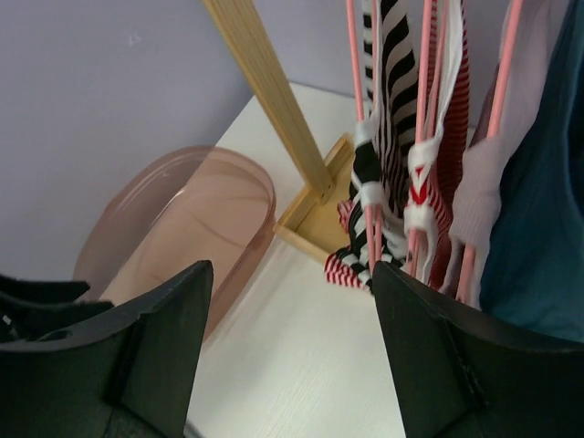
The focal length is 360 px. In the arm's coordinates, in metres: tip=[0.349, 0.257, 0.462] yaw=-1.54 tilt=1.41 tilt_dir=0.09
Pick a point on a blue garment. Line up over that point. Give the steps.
Blue garment: pixel (532, 283)
Where the gripper would land: (406, 381)
Gap right in the image ≈ 0.146 m
Gap up in the image ≈ 0.059 m
Image right, in the arm's axes = (cos(yaw), sin(yaw)) = (cos(-1.54), sin(-1.54)) = (0.031, -1.000)
Image up, in the arm's axes = (-sin(yaw), cos(yaw)) = (1.000, 0.031)
Move = gap right × image right + gap up × image up = 0.146 × (0.031, -1.000) + 0.059 × (1.000, 0.031) = (0.064, -0.144) m
Target = tip + move = (0.349, 0.257) + (0.064, -0.144) = (0.413, 0.113) m
Distance to move = √(0.064² + (-0.144)²) = 0.158 m
Lined up before the move (within 0.02 m)? 0.158 ≥ 0.02, so no
